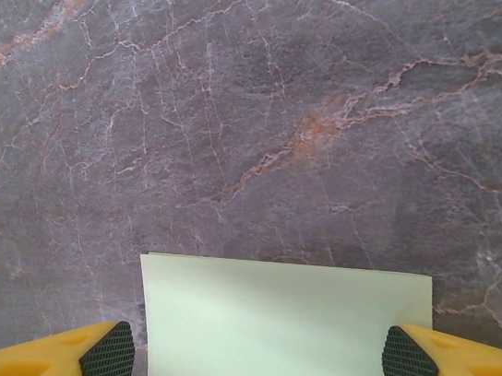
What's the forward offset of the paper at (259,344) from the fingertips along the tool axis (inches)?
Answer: 0.5 in.
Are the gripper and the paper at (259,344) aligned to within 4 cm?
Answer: Yep.
